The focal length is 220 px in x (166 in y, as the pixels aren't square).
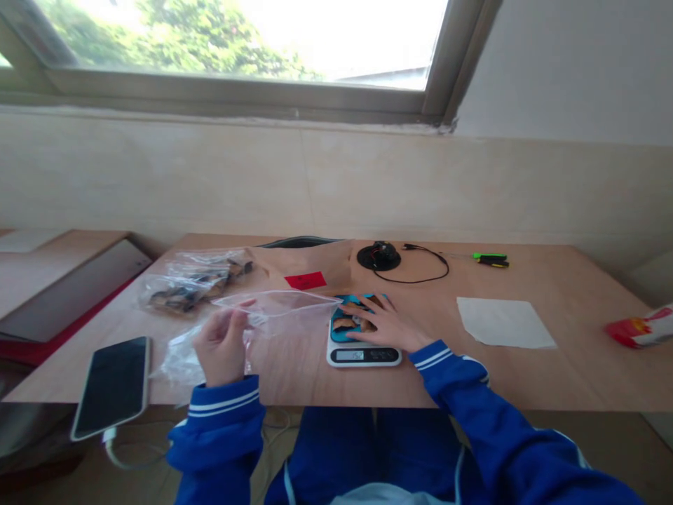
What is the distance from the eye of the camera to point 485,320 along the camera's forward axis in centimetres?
44.9

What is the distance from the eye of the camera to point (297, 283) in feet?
1.410

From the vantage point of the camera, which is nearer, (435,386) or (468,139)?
(435,386)

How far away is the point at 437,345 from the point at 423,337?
0.085 ft

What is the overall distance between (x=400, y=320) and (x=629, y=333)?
443mm

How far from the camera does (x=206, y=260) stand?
0.559 metres

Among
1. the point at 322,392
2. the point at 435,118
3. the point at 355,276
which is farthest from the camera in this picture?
the point at 355,276

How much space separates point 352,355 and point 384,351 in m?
0.059

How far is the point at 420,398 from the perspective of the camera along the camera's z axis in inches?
13.26

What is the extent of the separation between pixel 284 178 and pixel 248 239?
11.00 inches

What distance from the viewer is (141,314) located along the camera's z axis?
1.611 feet

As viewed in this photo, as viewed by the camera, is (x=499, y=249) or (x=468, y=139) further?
(x=499, y=249)

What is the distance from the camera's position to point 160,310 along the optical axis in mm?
502

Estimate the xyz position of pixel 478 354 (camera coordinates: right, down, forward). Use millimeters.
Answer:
(269, 257, 393)

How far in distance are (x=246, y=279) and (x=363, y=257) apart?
303 millimetres

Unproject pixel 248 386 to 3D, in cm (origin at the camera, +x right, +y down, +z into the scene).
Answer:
(-10.2, 21.3, 27.6)

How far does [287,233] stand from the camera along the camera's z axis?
2.253ft

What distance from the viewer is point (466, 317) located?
46.0 centimetres

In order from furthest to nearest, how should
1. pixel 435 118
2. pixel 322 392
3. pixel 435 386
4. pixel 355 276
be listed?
1. pixel 355 276
2. pixel 435 118
3. pixel 322 392
4. pixel 435 386

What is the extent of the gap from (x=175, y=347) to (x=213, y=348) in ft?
0.657

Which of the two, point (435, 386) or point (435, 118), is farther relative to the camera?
point (435, 118)

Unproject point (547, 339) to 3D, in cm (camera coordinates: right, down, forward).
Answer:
(42.5, 23.4, 40.6)

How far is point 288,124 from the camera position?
45.9 cm
